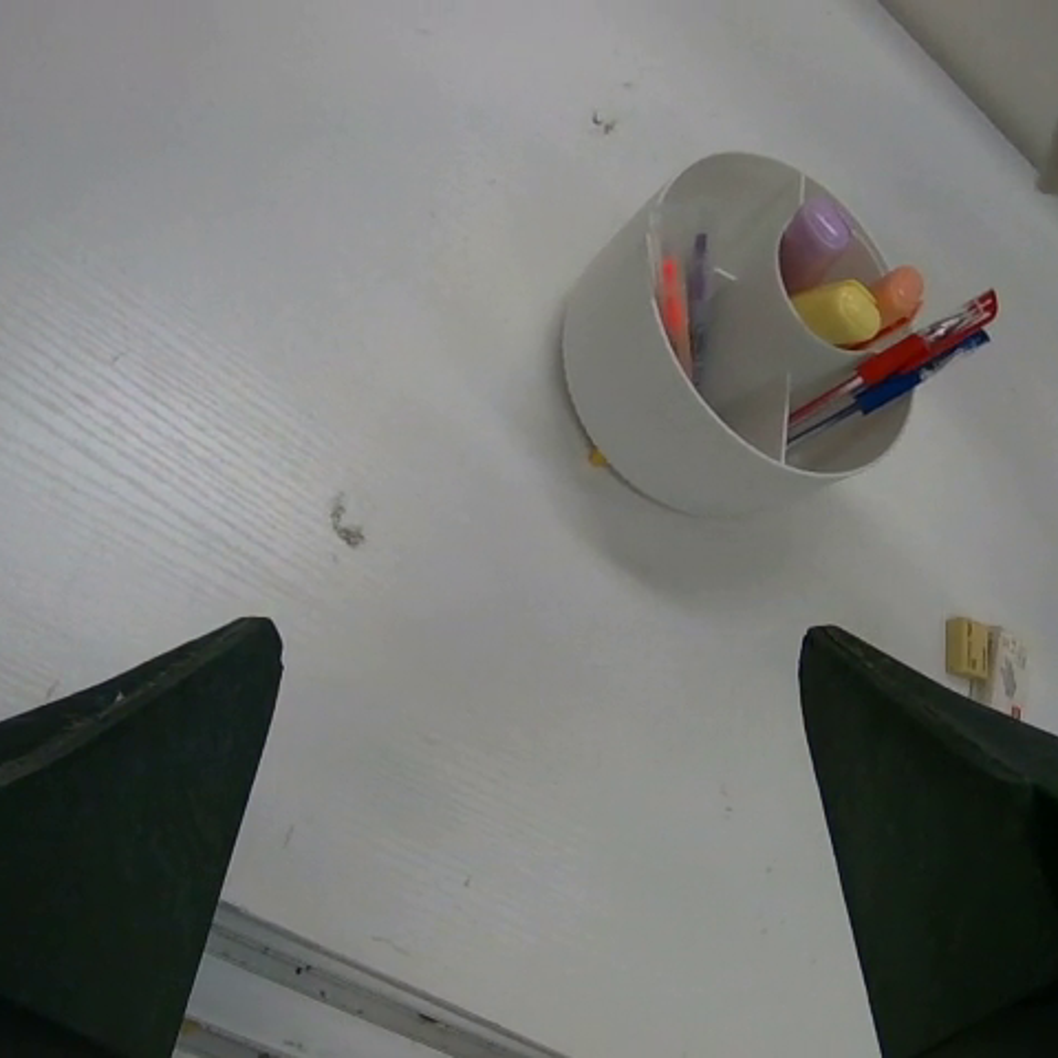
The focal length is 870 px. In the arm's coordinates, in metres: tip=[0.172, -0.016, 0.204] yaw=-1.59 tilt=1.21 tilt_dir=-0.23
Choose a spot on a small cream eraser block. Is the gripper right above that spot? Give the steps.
Small cream eraser block: at (968, 638)
Going straight down, the gripper lands at: (294, 713)
Error right in the picture ≈ 0.369 m
Error up in the picture ≈ 0.056 m
Picture right, in the arm's axes = (cos(yaw), sin(yaw)) = (cos(-1.59), sin(-1.59)) = (-0.019, -1.000)
Picture up, in the arm's axes = (-sin(yaw), cos(yaw)) = (1.000, -0.019)
Move = error right × picture right + error up × picture up = 0.369 × (-0.019, -1.000) + 0.056 × (1.000, -0.019) = (0.049, -0.370) m
Target = tip + move = (0.172, -0.016) + (0.049, -0.370) = (0.221, -0.386) m
Distance to move = √(0.049² + (-0.370)²) = 0.373 m
Lined up (within 0.02 m)? 0.373 ≥ 0.02, so no
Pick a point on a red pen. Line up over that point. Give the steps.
Red pen: at (940, 336)
Going straight down, the gripper lands at: (294, 713)
Error right in the picture ≈ 0.232 m
Error up in the picture ≈ 0.160 m
Picture right, in the arm's axes = (cos(yaw), sin(yaw)) = (cos(-1.59), sin(-1.59)) = (-0.019, -1.000)
Picture up, in the arm's axes = (-sin(yaw), cos(yaw)) = (1.000, -0.019)
Move = error right × picture right + error up × picture up = 0.232 × (-0.019, -1.000) + 0.160 × (1.000, -0.019) = (0.156, -0.235) m
Target = tip + move = (0.172, -0.016) + (0.156, -0.235) = (0.328, -0.251) m
Distance to move = √(0.156² + (-0.235)²) = 0.282 m
Already lined up (within 0.02 m)? 0.282 ≥ 0.02, so no
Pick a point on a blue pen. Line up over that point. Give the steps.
Blue pen: at (895, 386)
Going straight down, the gripper lands at: (294, 713)
Error right in the picture ≈ 0.227 m
Error up in the picture ≈ 0.145 m
Picture right, in the arm's axes = (cos(yaw), sin(yaw)) = (cos(-1.59), sin(-1.59)) = (-0.019, -1.000)
Picture up, in the arm's axes = (-sin(yaw), cos(yaw)) = (1.000, -0.019)
Move = error right × picture right + error up × picture up = 0.227 × (-0.019, -1.000) + 0.145 × (1.000, -0.019) = (0.141, -0.230) m
Target = tip + move = (0.172, -0.016) + (0.141, -0.230) = (0.313, -0.246) m
Distance to move = √(0.141² + (-0.230)²) = 0.270 m
Already lined up (within 0.02 m)? 0.270 ≥ 0.02, so no
